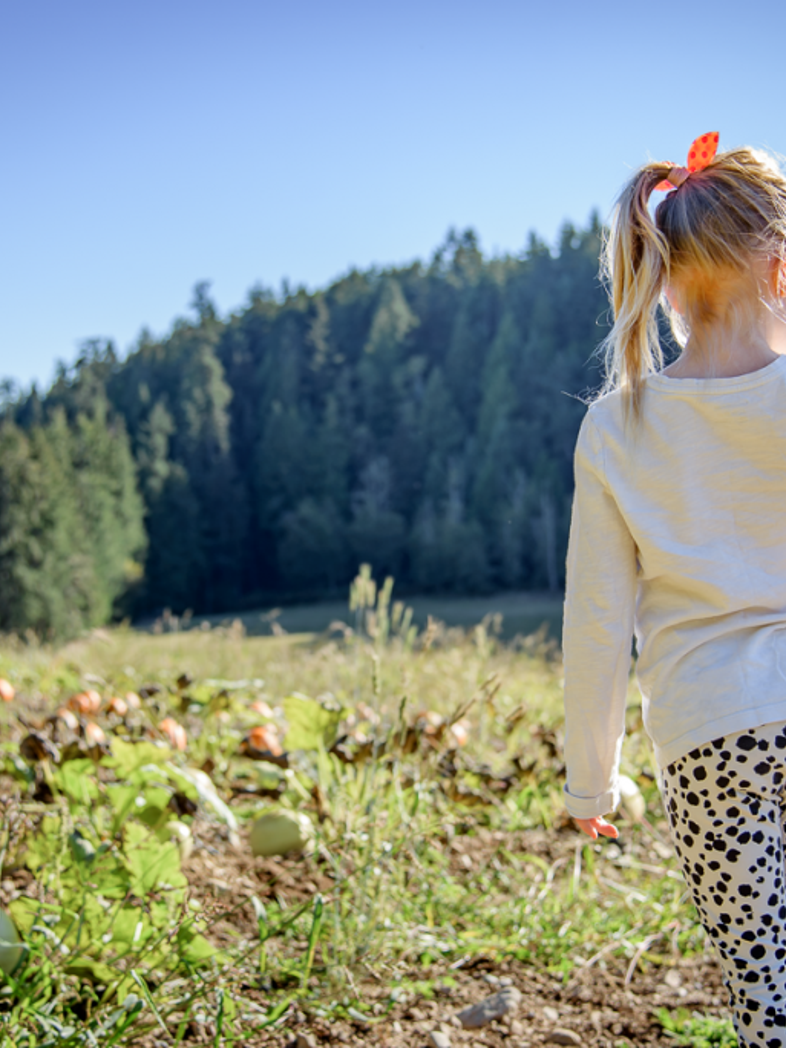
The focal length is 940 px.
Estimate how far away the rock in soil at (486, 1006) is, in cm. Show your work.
Edges: (461, 1023), (520, 994)
Real size: about 11.5 cm
Apparent size = sqrt((520 - 461)^2 + (1023 - 994)^2) = 66 px
Depth = focal length * real size / apparent size = 940 * 11.5 / 66 = 163.8 cm
